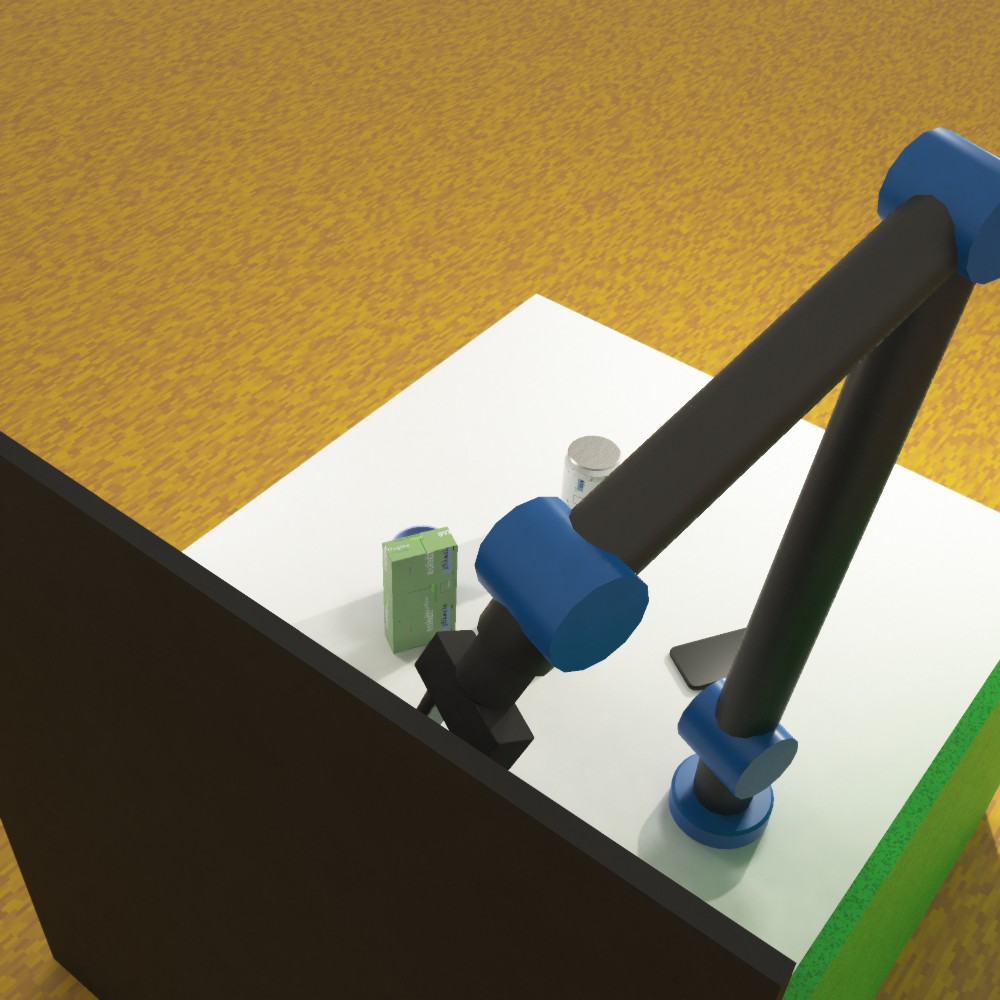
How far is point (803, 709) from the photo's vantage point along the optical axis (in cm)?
173.5

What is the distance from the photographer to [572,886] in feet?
3.081

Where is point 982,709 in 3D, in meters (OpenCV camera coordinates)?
(0.460, 0.200, 1.281)

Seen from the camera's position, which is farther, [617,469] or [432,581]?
[432,581]

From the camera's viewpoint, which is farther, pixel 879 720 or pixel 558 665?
pixel 879 720

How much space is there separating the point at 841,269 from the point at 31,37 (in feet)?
13.416

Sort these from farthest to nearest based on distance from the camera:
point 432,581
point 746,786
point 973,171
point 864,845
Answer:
point 432,581 > point 864,845 > point 746,786 > point 973,171

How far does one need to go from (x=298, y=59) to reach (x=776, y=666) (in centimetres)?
357.1

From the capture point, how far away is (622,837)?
5.201 feet

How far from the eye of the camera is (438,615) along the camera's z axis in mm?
1756

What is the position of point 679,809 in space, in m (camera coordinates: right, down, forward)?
(0.211, 0.364, 1.579)

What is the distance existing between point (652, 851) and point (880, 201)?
0.808 metres

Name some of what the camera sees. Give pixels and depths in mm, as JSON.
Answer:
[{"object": "box", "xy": [419, 588], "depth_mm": 1706}]

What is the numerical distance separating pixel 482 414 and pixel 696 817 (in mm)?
807

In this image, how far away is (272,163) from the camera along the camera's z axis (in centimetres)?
394.2

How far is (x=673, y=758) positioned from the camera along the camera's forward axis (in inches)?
65.78

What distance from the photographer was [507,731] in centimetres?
106.7

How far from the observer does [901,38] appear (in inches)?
187.01
